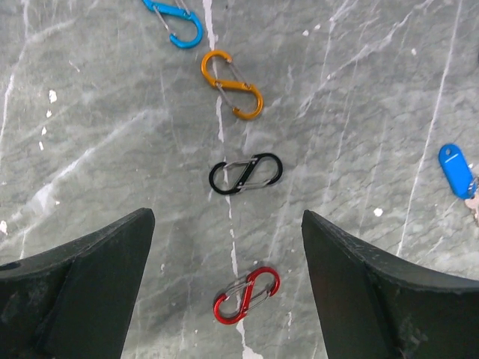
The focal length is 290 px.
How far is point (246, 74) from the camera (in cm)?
20.1
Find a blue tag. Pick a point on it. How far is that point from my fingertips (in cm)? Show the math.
Where the fingertips would meet: pixel (241, 218), depth ≈ 14.9 cm
Blue tag: pixel (458, 172), depth ≈ 23.9 cm
Forward = object depth − fingertip depth = 23.9 − 14.9 = 9.0 cm
Right of the fingertips ≈ 18.0 cm
Down from the fingertips ≈ -2.6 cm
Straight-line distance = √(forward² + right² + down²) = √(9.0² + 18.0² + (-2.6)²) = 20.3 cm
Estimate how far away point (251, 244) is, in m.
0.205
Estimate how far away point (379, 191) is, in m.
0.227
